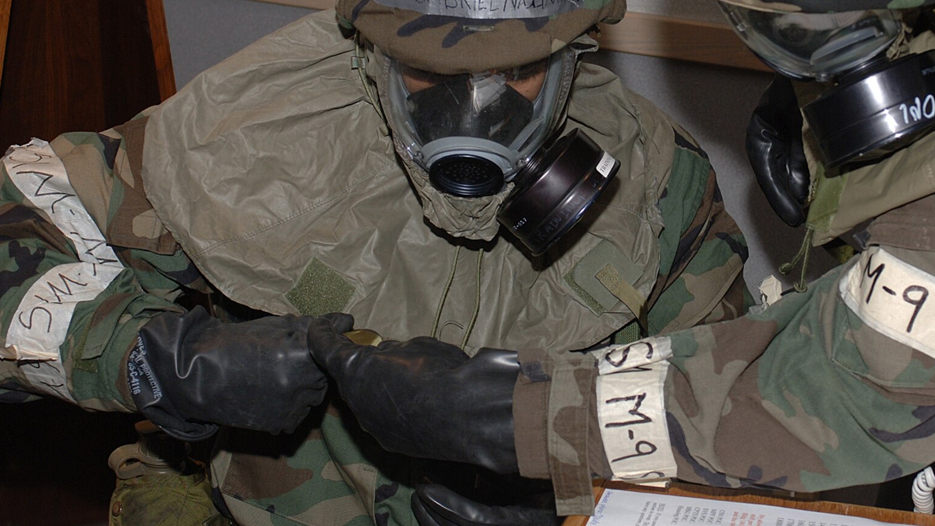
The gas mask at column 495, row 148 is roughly 0.20 m across.
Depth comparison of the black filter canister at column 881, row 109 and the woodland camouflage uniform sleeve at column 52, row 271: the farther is the woodland camouflage uniform sleeve.
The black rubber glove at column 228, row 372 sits 1.32 m from the camera.
